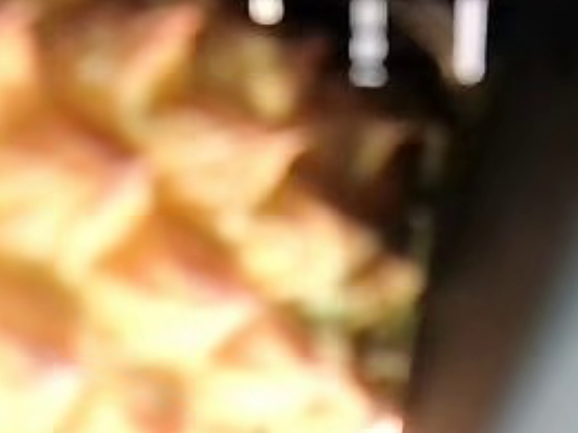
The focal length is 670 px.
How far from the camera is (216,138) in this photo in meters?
0.078

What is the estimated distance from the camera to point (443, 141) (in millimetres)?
86

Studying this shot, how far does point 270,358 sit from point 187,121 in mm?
32

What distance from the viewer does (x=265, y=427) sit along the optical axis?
0.307 ft

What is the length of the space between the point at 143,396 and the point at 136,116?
0.114ft

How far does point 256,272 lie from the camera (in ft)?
0.274

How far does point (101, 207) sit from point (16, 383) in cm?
2.1

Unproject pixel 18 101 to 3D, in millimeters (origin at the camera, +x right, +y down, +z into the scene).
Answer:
(-28, -12, 74)

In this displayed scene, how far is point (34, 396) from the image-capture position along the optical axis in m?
0.079

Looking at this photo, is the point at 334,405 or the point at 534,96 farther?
the point at 334,405

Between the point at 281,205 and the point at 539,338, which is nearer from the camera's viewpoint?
the point at 539,338

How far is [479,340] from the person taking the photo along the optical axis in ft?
0.235

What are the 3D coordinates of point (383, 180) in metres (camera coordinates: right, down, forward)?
(0.012, -0.005, 0.086)

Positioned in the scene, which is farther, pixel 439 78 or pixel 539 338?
pixel 439 78

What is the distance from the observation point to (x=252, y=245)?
0.270 feet

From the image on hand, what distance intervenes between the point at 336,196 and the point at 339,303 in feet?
0.050

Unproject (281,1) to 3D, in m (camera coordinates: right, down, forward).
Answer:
(-0.001, -0.027, 0.086)

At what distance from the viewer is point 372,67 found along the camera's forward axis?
3.46 inches

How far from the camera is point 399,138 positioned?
0.279 ft

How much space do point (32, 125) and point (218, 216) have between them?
22 millimetres

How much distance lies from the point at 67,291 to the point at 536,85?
55 mm
